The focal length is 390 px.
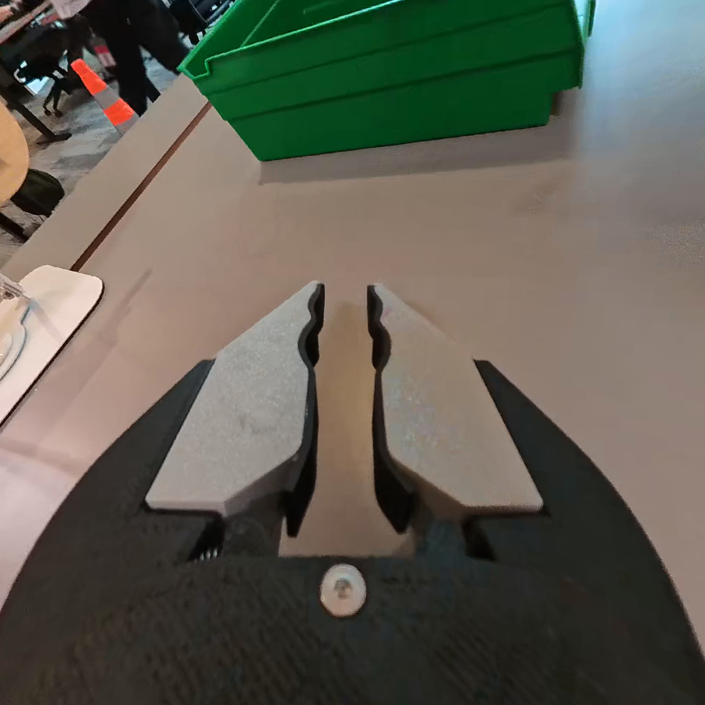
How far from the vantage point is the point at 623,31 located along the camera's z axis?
27.6 cm

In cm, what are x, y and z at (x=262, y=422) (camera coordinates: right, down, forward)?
(-1.8, 1.4, 8.0)

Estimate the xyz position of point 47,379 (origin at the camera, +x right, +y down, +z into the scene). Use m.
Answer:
(-0.265, 0.020, 0.333)

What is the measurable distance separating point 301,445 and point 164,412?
1.20 inches

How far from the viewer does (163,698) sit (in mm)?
44

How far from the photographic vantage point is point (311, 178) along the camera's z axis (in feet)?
1.094

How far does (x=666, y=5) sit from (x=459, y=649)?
0.435m

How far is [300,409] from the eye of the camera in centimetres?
8.2

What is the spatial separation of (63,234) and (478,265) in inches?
20.15

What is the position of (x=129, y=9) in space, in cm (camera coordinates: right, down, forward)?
(-114.2, -175.6, 179.8)

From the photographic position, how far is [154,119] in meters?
0.554

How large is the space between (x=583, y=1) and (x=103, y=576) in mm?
350

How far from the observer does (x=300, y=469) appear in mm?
73

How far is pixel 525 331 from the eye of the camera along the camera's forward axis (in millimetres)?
200

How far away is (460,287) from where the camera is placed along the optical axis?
0.226m

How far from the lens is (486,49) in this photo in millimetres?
221

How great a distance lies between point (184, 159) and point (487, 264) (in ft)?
1.335

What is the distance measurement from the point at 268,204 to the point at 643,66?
0.297 metres
